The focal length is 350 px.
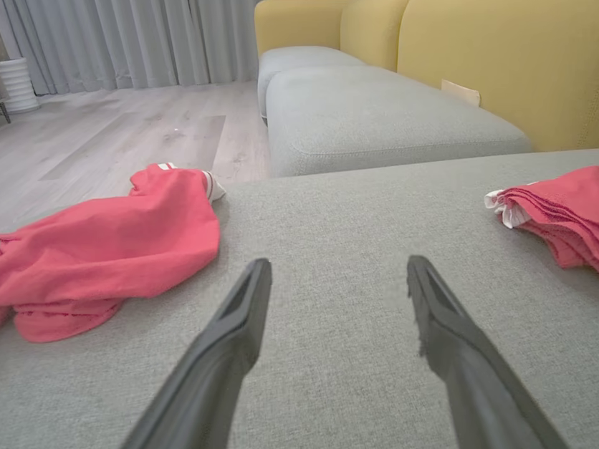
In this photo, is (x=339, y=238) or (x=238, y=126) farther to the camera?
(x=238, y=126)

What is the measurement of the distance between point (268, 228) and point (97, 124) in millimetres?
2491

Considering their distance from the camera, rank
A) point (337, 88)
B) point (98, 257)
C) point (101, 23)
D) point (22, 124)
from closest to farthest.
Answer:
point (98, 257)
point (337, 88)
point (22, 124)
point (101, 23)

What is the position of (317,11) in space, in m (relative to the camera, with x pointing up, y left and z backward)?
(1.563, -0.137, -2.596)

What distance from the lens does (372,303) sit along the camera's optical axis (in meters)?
0.253

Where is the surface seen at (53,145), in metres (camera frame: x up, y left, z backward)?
(0.431, 1.341, -2.042)

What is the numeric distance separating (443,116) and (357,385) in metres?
0.726

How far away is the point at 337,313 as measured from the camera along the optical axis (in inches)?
9.77

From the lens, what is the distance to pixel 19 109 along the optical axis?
9.322 feet

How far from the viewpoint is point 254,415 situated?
0.196 m

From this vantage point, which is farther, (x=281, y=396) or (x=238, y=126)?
(x=238, y=126)

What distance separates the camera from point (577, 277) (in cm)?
25.3

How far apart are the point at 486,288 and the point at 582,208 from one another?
10.7 cm

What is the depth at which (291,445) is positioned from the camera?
0.181 metres

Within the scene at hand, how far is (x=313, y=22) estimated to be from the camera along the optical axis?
2.631 metres

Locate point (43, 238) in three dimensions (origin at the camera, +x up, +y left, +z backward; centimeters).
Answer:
(-1.0, 17.8, -25.9)

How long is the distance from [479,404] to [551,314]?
228 mm

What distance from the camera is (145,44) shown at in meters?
3.426

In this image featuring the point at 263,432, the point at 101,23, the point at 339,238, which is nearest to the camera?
the point at 263,432

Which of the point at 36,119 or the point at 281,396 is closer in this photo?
the point at 281,396

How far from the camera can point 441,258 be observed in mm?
286

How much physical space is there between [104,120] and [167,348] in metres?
2.636

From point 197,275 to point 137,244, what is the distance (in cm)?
5.1
